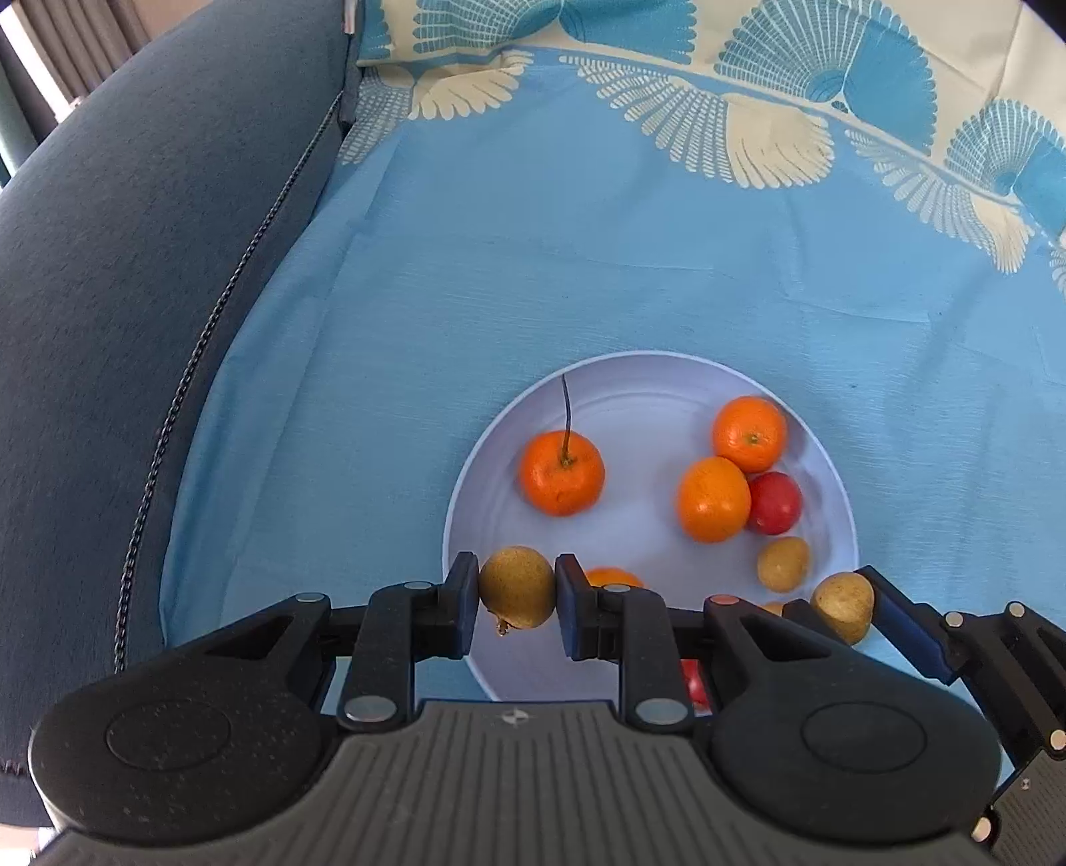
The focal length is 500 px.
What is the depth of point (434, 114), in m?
0.322
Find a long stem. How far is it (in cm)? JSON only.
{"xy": [569, 418], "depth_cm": 23.0}
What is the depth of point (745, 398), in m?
0.216
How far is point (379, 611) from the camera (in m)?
0.088
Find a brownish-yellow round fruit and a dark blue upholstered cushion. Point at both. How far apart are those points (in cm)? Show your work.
Brownish-yellow round fruit: at (516, 587), depth ≈ 12.6 cm
Dark blue upholstered cushion: at (134, 266), depth ≈ 17.3 cm
Difference across the image ≈ 22.2 cm
Depth difference = 17.3 - 12.6 = 4.7 cm
Total distance = sqrt(difference across the image^2 + depth difference^2) = sqrt(22.2^2 + 4.7^2) = 22.7 cm
